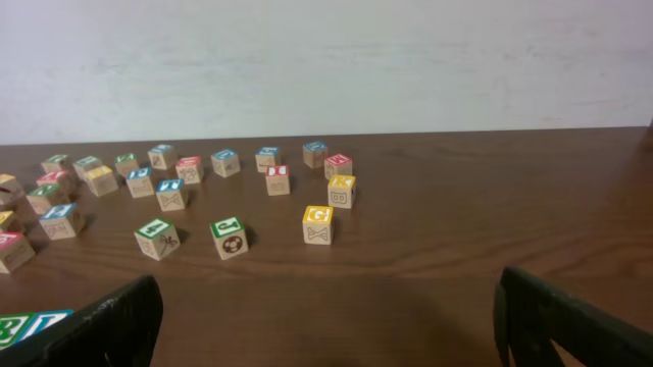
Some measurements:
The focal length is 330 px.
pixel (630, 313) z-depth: 271 mm.
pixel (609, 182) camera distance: 446 mm.
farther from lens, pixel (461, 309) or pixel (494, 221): Pixel (494, 221).
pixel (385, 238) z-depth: 367 mm.
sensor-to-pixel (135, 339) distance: 80 mm.
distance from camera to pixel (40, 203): 425 mm.
